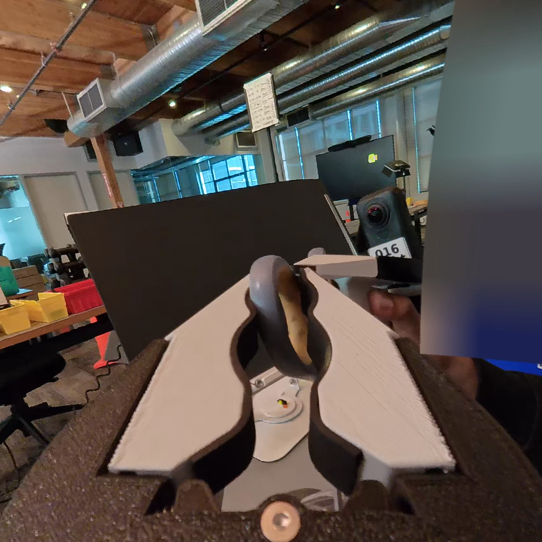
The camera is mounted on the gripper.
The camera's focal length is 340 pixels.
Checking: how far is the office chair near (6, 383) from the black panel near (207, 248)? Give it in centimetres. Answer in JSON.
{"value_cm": 176.1}

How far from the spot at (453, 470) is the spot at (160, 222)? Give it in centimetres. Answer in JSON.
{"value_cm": 48.5}

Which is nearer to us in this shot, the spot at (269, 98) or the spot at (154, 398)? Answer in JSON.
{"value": "spot at (154, 398)"}

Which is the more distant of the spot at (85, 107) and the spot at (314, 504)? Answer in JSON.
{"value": "spot at (85, 107)"}

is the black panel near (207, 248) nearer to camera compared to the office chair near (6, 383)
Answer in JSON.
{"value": true}

